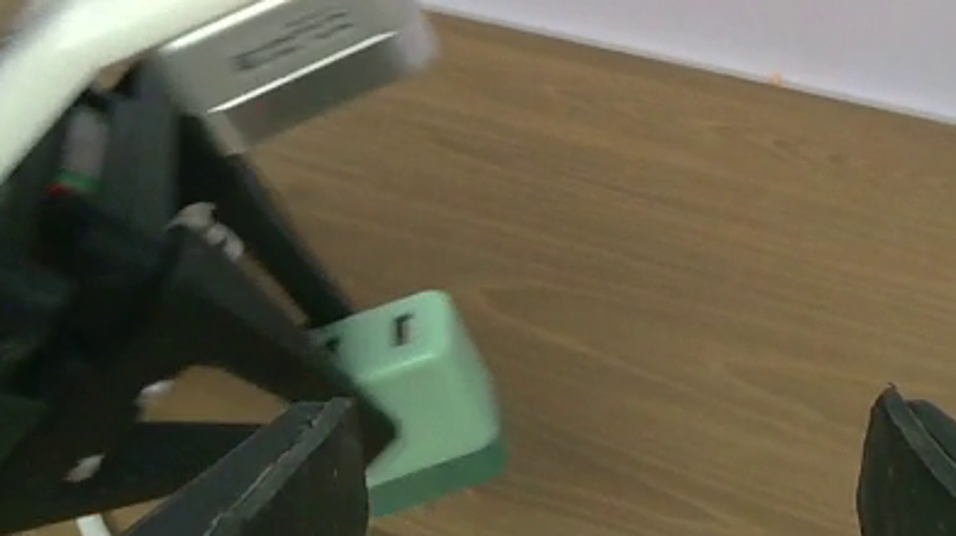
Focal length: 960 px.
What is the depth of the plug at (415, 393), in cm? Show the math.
Physical size ~ 4.9 cm
Edge pixels: (385, 302), (448, 492)
Size in pixels = sqrt((448 - 385)**2 + (492 - 302)**2) = 200 px
Distance from the camera = focal length * physical size / size in pixels = 960 * 4.9 / 200 = 23.5 cm
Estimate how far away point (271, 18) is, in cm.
14.7
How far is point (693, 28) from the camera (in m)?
0.608
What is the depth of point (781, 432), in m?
0.371
